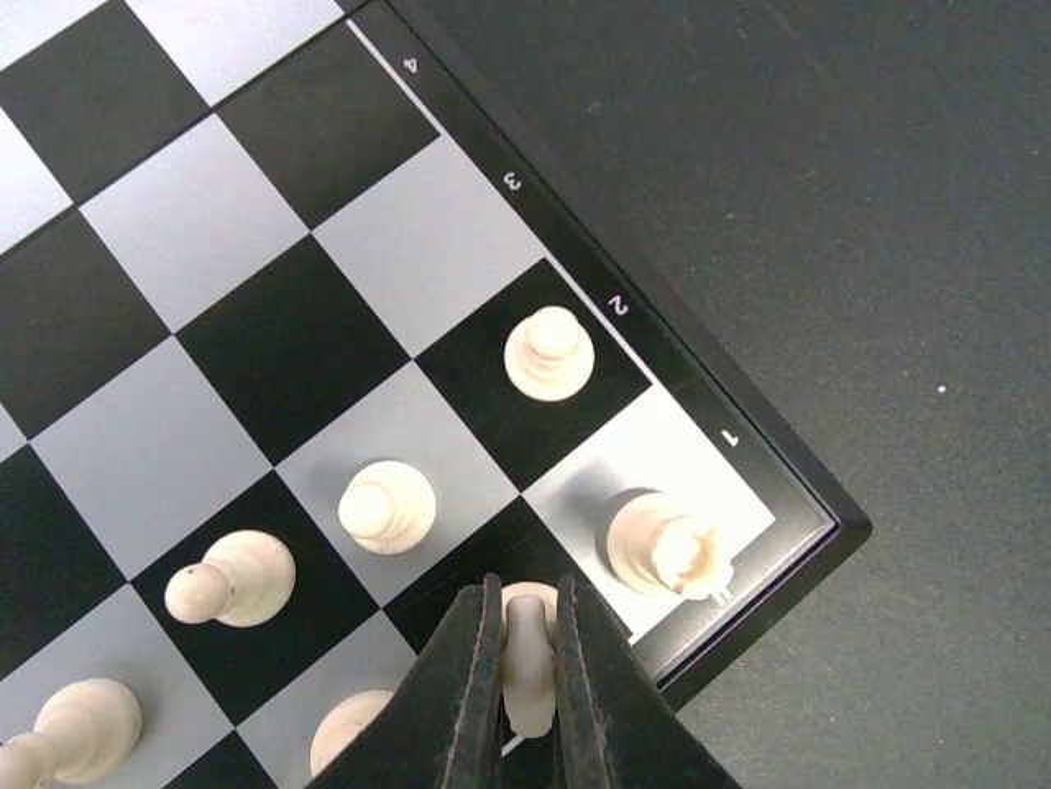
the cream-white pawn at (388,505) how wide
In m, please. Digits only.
0.016
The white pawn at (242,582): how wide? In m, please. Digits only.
0.015
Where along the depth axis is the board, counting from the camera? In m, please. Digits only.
0.121
